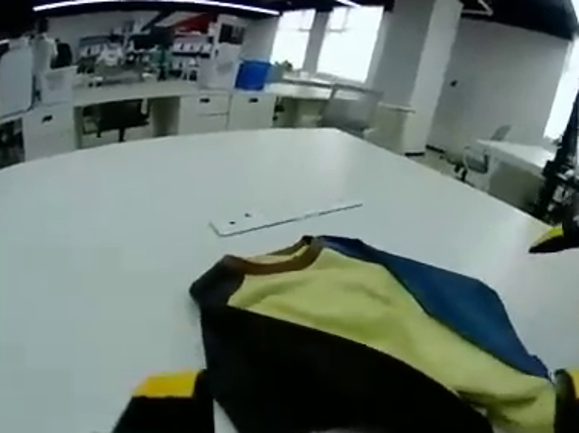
Operator: Which has the larger distance to the camera, the spot at pixel (394, 172) or the spot at pixel (471, 317)?
Robot: spot at pixel (394, 172)
Operator: Q: distance between the spot at pixel (242, 126) and the spot at pixel (394, 172) in m? Leave out the unit.
Robot: 1.83
Operator: Can you estimate how far the spot at pixel (397, 118) is from the spot at pixel (500, 172) in m? Leave out the unit.
Robot: 1.88
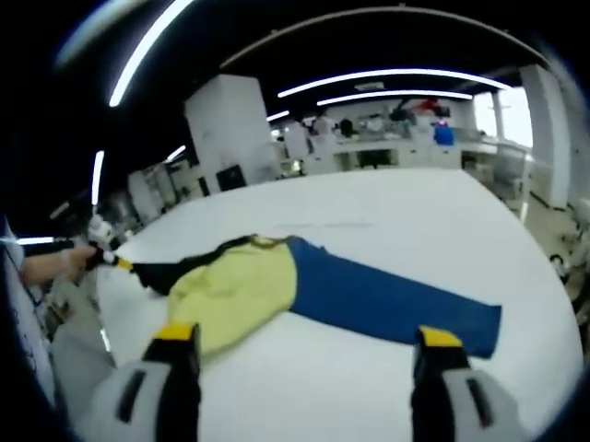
Operator: Which has the larger distance to the camera, the spot at pixel (297, 232) or the spot at pixel (204, 111)?
Robot: spot at pixel (204, 111)
Operator: Q: distance between the spot at pixel (220, 174) and the spot at pixel (422, 376) in m? Leave out the unit.
Robot: 2.97
Operator: Can you estimate how far the spot at pixel (345, 101) is from the spot at pixel (204, 111) in m? Leave out the unit.
Robot: 4.57
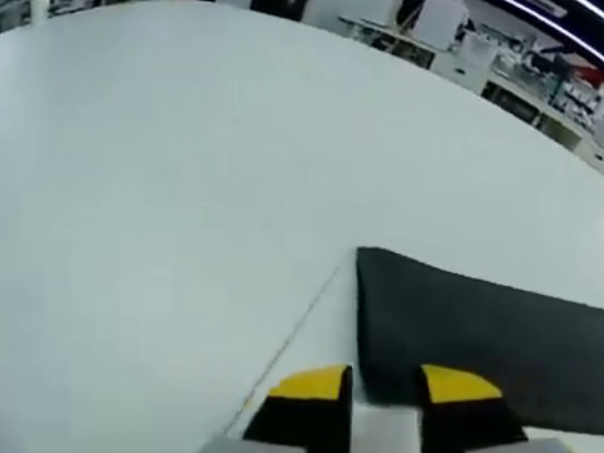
Operator: Which has the larger distance to the camera, the spot at pixel (171, 307) or the spot at pixel (199, 419)?
Robot: spot at pixel (171, 307)
Operator: Q: distance between the spot at pixel (214, 312) and the spot at pixel (171, 307) in m? Leave out the unit.
Robot: 0.02
Operator: Can you estimate how far the spot at pixel (142, 332) is from the spot at pixel (171, 60) in m? Leave out the unit.
Robot: 0.40
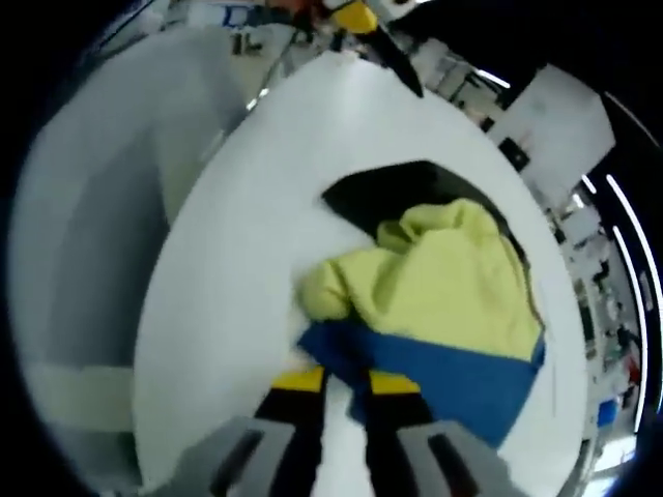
Operator: Which has the larger distance to the camera, the spot at pixel (414, 227) or the spot at pixel (197, 304)?
Robot: spot at pixel (414, 227)
Operator: Q: distance between the spot at pixel (451, 220) and the spot at pixel (497, 173) in m? Leave out the unit.
Robot: 0.64
Operator: Can you estimate how far the spot at pixel (414, 227) is from the spot at pixel (199, 387) in m? Leave out the unit.
Robot: 0.19
